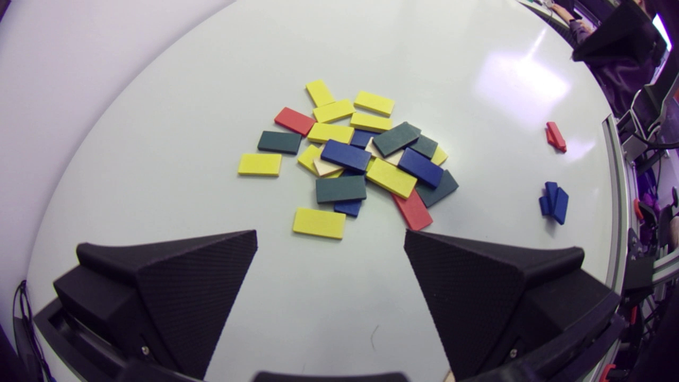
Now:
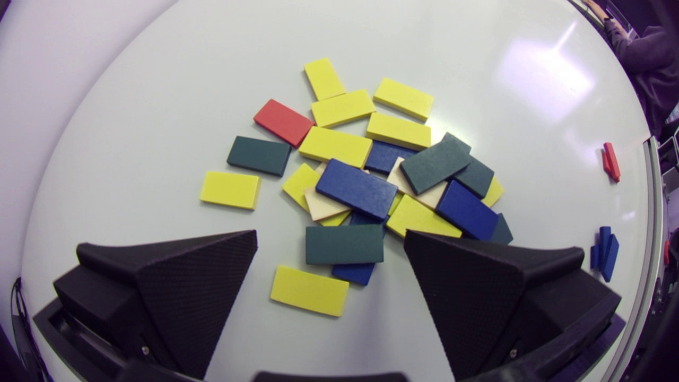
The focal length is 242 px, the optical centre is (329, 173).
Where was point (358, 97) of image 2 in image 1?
[344, 104]
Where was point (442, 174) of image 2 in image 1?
[399, 144]
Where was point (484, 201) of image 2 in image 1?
[433, 161]
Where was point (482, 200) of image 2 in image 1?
[431, 160]
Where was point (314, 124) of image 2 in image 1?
[316, 121]
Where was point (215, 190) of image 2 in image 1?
[250, 165]
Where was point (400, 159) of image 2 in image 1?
[372, 137]
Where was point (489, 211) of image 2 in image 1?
[438, 167]
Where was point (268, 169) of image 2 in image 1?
[287, 149]
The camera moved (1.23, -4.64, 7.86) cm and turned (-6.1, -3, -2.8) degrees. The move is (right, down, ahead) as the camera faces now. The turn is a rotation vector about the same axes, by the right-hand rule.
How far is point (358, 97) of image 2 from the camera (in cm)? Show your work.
In image 1: (344, 104)
Lens distortion: small
Corrected for the turn = (344, 104) rotated by (6.1, 3, 2.8) degrees = (362, 76)
Disparity in y = 76 − 97 = -21 px
Pixels from centre = 76 − 173 = -97 px
Depth = (focal length × move down − pixels from centre × move ahead) / disparity = (242 × (-4.64) − (-97) × 7.86) / (-21) = (-1122.88 − (-762.42)) / (-21) = -360.46 / (-21) = 17.2 cm
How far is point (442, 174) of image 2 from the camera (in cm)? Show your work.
In image 1: (399, 144)
Lens distortion: too large to triangulate
Depth ≈ 13.0 cm
